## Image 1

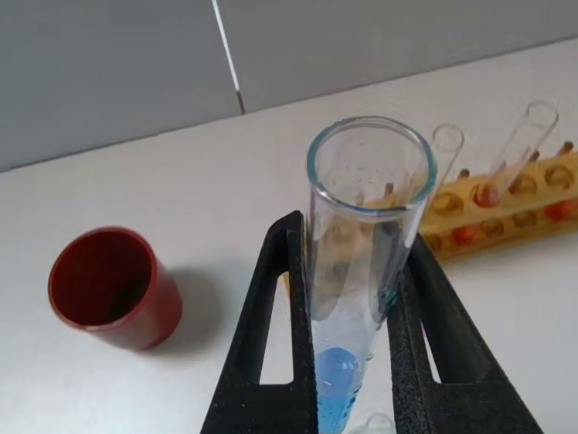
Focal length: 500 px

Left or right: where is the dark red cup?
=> left
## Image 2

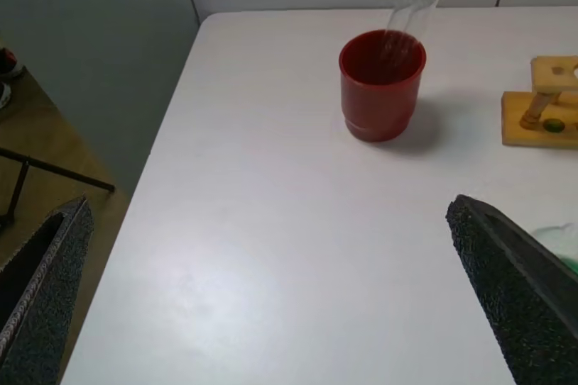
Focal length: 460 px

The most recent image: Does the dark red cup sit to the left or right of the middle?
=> right
